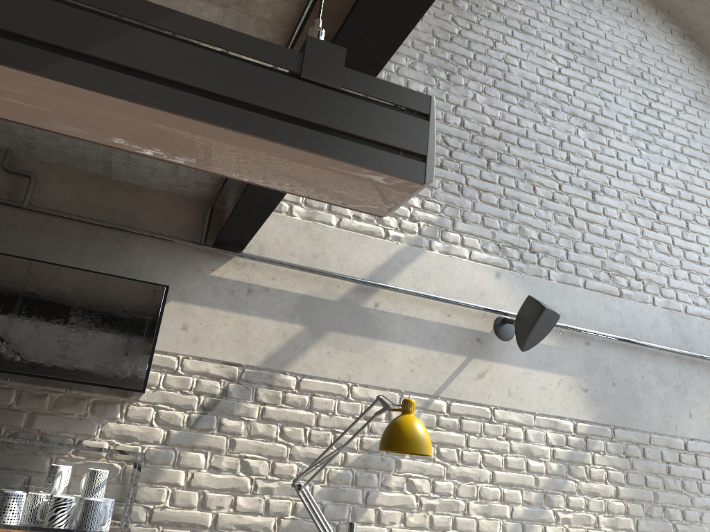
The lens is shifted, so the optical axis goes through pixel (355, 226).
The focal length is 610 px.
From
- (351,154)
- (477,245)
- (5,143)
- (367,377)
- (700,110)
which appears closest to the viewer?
(351,154)

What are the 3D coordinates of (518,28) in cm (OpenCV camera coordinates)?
(113, -137, 426)

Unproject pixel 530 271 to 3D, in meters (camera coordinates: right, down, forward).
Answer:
(1.04, 0.27, 3.64)

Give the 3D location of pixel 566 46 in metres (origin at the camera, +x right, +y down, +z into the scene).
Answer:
(1.52, -1.29, 4.41)

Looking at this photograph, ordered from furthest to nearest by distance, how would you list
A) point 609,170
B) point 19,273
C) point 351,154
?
1. point 609,170
2. point 19,273
3. point 351,154

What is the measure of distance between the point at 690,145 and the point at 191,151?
475 centimetres

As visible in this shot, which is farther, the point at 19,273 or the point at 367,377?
the point at 367,377

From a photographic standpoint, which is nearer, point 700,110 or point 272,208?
point 272,208

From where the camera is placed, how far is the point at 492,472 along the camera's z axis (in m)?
3.15

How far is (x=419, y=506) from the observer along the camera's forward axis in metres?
2.95

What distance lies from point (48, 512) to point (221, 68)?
217 centimetres

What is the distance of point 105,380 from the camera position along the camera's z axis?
227 centimetres

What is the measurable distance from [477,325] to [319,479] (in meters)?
1.18

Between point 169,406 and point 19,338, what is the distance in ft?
2.39

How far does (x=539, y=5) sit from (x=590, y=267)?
6.39ft

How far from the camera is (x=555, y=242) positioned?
12.4ft

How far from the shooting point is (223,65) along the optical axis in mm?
642

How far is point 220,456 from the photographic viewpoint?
269cm

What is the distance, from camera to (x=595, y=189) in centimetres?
405

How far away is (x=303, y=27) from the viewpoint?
5.56ft

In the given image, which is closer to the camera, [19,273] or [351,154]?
[351,154]

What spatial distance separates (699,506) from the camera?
11.7 feet

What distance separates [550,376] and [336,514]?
144 centimetres
